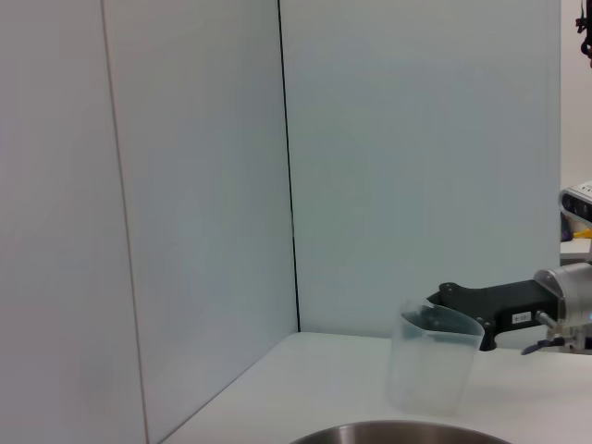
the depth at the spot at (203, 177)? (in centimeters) roughly 67.6 cm
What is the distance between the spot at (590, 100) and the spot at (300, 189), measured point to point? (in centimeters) roughly 173.1 cm
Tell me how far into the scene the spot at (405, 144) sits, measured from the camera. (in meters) roughly 0.828 m
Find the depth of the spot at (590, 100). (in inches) roughly 84.9 in
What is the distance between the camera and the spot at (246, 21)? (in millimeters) roughly 768 mm
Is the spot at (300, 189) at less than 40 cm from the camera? no
